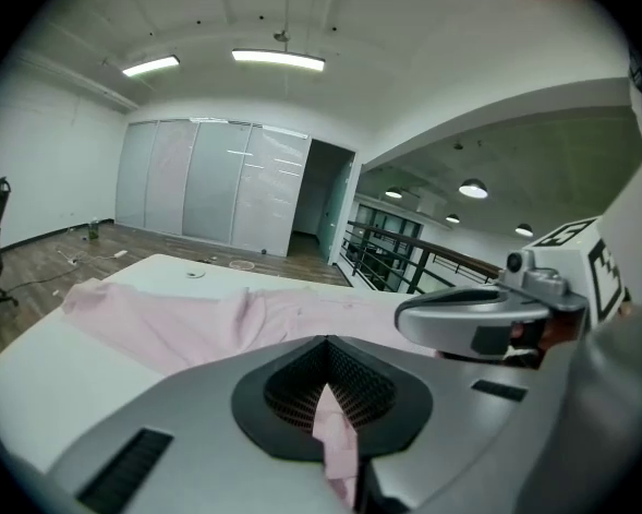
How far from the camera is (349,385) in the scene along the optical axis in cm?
7.9

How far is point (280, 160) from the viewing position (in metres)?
2.626

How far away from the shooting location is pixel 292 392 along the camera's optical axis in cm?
6.9

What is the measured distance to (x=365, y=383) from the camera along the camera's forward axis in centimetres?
6.7

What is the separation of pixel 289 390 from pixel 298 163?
3.175m

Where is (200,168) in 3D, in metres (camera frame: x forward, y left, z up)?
(2.366, 2.169, 1.588)

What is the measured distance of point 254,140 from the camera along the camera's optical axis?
240.9cm

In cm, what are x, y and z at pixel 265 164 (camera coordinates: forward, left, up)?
(259.9, 97.9, 163.1)

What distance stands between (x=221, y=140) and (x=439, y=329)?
353.7cm

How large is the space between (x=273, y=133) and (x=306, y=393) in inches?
131.52

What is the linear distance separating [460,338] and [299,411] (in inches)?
4.25

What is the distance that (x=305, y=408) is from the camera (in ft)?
0.252

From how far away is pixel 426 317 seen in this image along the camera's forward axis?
0.096m

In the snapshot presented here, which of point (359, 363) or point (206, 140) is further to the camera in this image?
point (206, 140)

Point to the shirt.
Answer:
[182, 322]

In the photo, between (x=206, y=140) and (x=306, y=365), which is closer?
(x=306, y=365)

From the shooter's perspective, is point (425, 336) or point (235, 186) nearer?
point (425, 336)

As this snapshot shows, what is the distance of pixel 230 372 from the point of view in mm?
56
